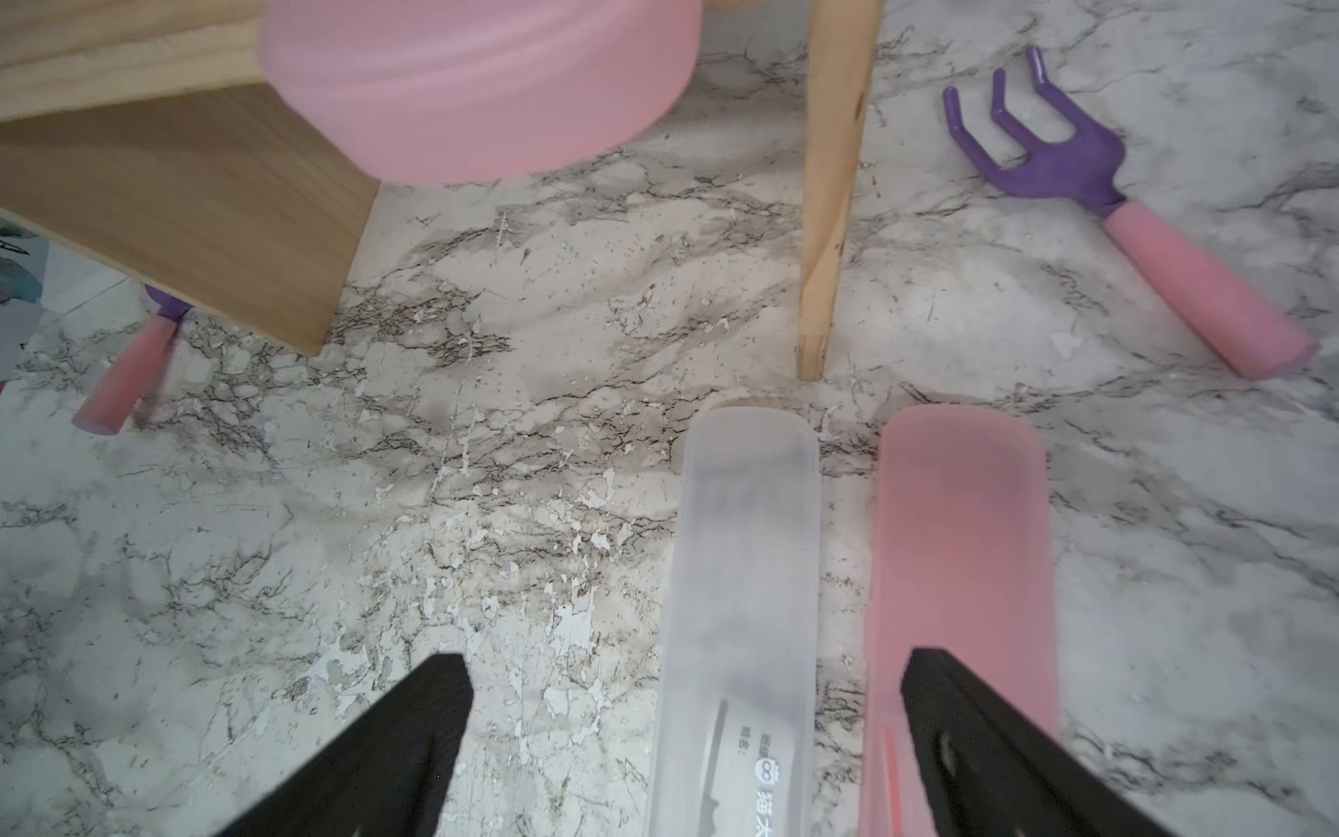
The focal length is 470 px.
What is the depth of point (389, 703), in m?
0.079
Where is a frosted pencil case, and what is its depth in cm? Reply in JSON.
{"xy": [740, 578], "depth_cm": 25.5}
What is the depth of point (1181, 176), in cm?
26.6
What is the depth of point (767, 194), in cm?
32.5
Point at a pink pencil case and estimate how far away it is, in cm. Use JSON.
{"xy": [962, 521], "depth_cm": 23.6}
